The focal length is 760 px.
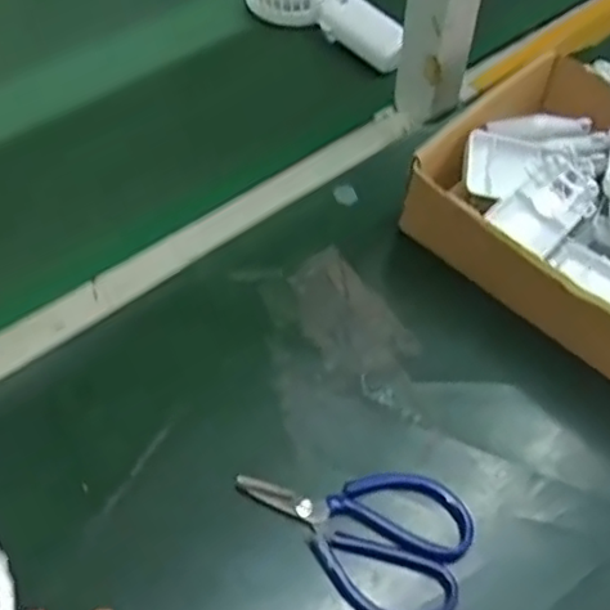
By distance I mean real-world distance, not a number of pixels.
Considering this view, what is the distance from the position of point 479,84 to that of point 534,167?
0.515ft

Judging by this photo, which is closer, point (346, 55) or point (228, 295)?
point (228, 295)

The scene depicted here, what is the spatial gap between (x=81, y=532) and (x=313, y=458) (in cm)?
13.0

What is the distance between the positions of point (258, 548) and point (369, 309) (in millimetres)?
166

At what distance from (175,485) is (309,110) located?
0.404 m

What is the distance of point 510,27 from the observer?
1102 mm

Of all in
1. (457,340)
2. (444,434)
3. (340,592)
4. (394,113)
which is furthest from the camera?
(394,113)

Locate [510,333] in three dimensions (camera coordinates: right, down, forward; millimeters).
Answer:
(137, 19, 508)

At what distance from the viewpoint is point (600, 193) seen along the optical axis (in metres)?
0.492

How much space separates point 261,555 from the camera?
41.6 centimetres

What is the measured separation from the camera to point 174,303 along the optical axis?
0.485 m

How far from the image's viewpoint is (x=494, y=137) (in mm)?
512

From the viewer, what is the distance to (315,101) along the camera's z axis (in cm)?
70.6

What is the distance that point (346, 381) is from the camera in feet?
1.538

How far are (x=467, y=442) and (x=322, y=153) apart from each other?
285 millimetres

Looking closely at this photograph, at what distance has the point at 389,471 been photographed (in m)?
0.438

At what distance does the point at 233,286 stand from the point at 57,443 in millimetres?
142

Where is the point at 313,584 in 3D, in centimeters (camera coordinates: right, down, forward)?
(0.5, 14.7, 40.7)

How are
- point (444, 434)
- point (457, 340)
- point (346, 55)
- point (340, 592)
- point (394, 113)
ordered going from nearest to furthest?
point (340, 592) → point (444, 434) → point (457, 340) → point (394, 113) → point (346, 55)

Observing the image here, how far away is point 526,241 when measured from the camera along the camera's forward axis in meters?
0.502

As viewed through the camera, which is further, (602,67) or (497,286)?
(602,67)

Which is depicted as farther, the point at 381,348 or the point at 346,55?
the point at 346,55

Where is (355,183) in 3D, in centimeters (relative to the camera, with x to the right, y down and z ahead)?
(3.7, -8.9, 55.4)
